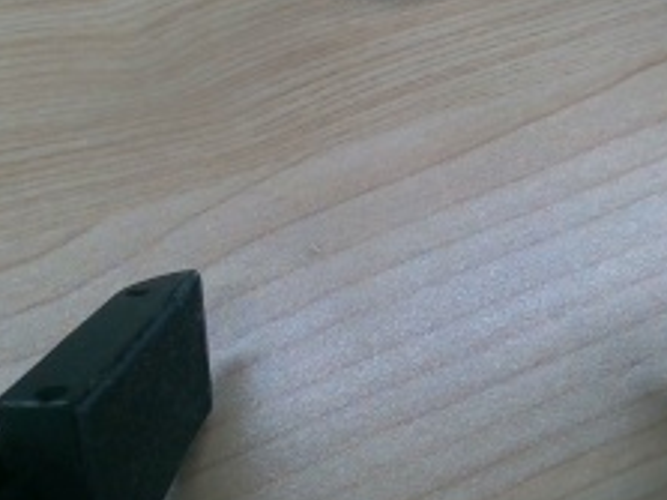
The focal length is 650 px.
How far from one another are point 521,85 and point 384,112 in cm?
4.0

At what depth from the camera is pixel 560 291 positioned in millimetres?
145

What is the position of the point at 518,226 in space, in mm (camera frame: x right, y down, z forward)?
(45, -6, 155)

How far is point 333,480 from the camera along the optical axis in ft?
0.404

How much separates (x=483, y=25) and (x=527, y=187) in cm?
6.2

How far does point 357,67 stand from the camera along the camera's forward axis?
18.6 centimetres

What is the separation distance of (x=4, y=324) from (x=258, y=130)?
7.6 centimetres

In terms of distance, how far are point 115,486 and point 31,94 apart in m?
0.145

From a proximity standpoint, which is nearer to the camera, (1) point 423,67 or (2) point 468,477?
(2) point 468,477

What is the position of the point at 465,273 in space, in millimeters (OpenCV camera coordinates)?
(31, 6, 148)

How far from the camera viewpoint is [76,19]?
0.662 ft

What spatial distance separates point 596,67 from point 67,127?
14.7cm

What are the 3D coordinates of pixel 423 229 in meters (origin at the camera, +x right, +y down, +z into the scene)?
(0.022, -0.005, 0.155)

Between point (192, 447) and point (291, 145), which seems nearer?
point (192, 447)

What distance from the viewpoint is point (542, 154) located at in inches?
6.56

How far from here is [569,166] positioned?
164 millimetres

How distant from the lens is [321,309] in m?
0.144

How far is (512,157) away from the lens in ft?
0.546

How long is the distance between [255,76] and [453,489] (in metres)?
0.122

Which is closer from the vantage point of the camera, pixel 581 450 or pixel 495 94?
pixel 581 450

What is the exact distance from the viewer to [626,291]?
14.4 cm
